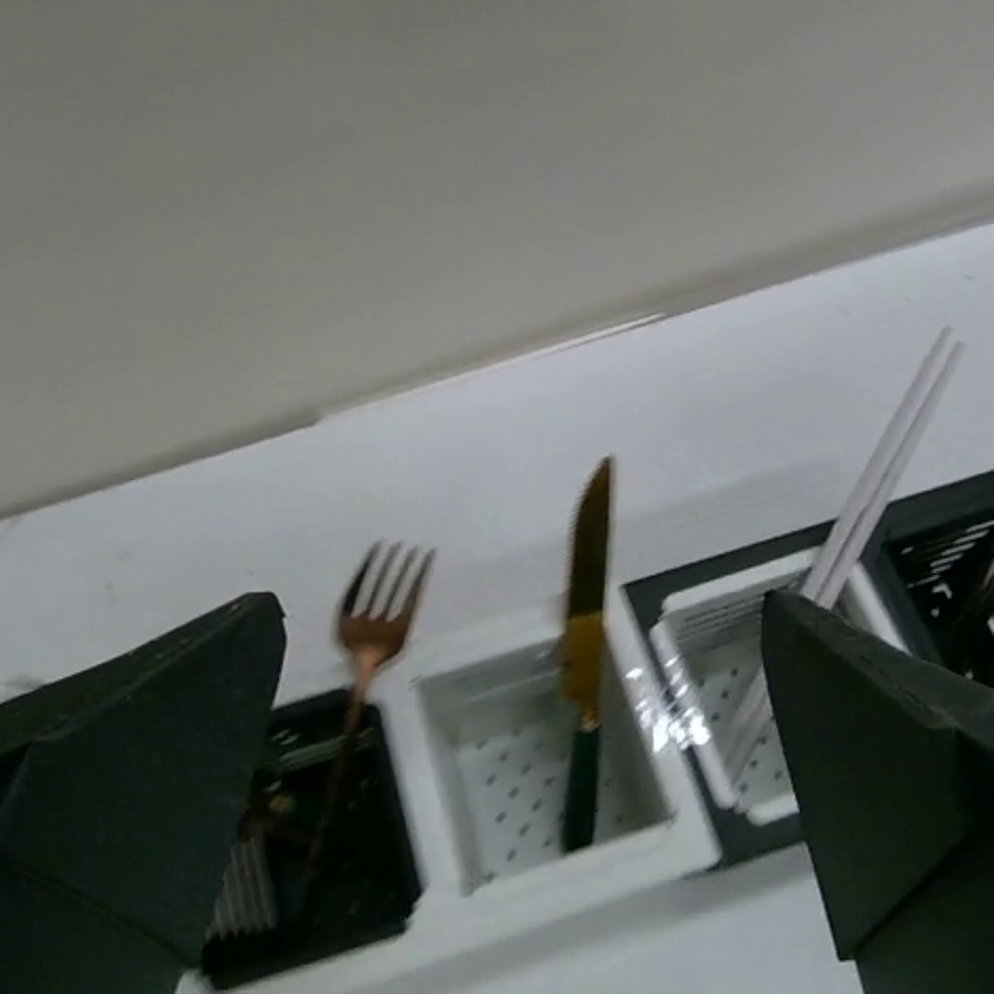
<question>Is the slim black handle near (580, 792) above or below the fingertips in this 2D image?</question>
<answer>below</answer>
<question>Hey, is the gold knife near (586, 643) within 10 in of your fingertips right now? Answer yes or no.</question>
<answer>yes</answer>
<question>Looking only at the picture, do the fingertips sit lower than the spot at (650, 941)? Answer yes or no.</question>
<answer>no</answer>
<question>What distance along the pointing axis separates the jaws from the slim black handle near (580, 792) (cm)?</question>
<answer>4.7 cm</answer>
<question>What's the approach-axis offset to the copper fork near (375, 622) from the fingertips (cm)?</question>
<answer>7.1 cm</answer>
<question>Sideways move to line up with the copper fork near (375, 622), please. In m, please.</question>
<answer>left: 0.053 m</answer>
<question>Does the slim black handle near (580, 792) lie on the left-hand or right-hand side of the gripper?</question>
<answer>right</answer>
